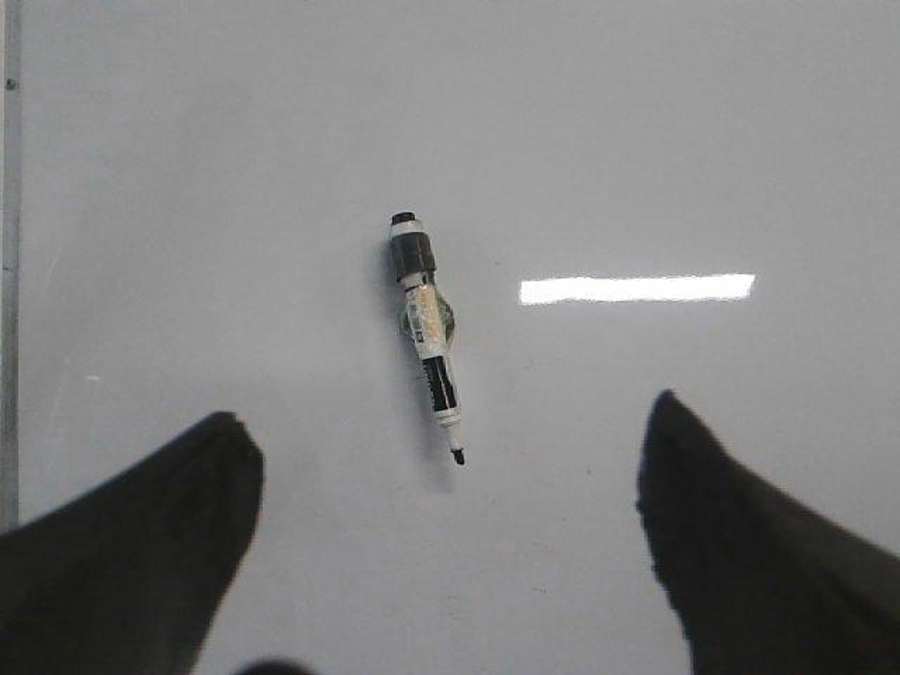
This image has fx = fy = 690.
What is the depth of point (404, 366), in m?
0.398
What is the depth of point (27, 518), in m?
0.406
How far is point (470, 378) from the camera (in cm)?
39.5
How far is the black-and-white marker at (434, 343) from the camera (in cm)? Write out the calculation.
Actual span: about 11.8 cm
Opposite edges: (395, 216), (459, 424)
Span in the image = sqrt((459 - 395)^2 + (424 - 216)^2) = 218 px
Depth = focal length * actual span / span in the image = 690 * 11.8 / 218 = 37.3 cm
